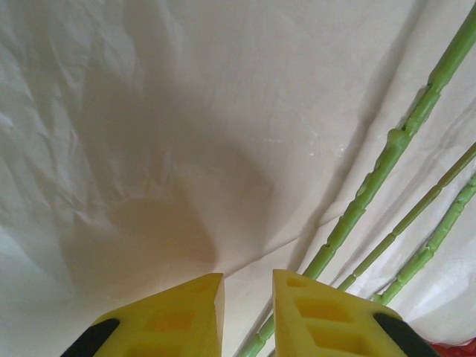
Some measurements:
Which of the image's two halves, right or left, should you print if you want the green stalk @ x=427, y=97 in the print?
right
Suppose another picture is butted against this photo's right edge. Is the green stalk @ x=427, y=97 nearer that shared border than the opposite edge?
yes
